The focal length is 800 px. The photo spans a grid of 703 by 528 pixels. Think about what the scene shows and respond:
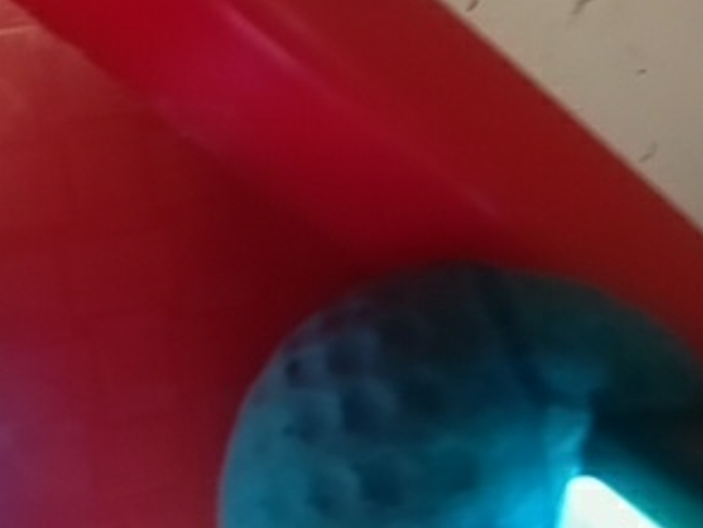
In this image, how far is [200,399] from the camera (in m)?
0.078

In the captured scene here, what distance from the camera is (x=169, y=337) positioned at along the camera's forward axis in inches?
3.00

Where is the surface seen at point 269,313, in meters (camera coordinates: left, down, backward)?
(0.008, 0.005, -0.079)

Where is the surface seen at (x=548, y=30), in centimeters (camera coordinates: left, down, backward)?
(-2.2, -2.6, -9.1)

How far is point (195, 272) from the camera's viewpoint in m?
0.076

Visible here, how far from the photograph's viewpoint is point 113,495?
0.251 feet

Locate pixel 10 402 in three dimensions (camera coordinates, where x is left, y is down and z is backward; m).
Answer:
(0.032, 0.013, -0.072)

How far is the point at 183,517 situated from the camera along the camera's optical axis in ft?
0.261

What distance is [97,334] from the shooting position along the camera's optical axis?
0.242ft

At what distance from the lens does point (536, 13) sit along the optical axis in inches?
3.54

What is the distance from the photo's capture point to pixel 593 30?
0.093 meters

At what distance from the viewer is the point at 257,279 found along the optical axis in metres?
0.078
